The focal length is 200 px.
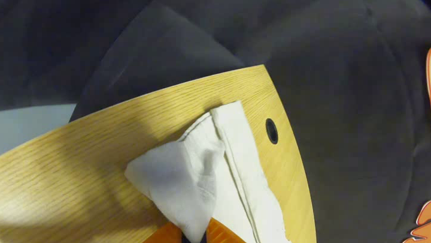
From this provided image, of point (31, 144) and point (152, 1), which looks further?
point (152, 1)

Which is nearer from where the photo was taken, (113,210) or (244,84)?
(113,210)

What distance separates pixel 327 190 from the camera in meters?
0.49

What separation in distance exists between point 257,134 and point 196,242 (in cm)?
26.2

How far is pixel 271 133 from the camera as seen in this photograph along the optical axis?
390 millimetres

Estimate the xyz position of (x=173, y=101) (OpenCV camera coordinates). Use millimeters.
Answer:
(-47, -26, 209)

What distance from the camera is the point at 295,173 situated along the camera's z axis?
1.480ft

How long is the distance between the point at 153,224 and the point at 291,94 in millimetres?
458

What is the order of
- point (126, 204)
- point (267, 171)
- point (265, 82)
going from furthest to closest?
1. point (265, 82)
2. point (267, 171)
3. point (126, 204)

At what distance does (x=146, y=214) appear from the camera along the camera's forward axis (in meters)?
0.14

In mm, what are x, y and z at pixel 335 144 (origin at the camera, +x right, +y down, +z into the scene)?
(321, 58, 438)

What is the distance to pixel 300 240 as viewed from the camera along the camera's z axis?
1.290 feet

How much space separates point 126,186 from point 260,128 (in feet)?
0.90

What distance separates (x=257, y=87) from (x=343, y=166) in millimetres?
346

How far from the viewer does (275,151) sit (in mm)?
381

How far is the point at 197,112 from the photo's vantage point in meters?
0.23

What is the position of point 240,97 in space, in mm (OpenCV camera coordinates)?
(45, -47, 335)

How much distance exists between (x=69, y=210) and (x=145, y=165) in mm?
73

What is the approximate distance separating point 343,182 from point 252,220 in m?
0.40

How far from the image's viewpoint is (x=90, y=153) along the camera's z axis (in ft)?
0.40

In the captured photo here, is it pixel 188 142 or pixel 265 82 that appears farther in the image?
pixel 265 82

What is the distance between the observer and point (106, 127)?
0.14 m

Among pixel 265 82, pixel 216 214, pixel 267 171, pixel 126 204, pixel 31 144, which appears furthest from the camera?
pixel 265 82
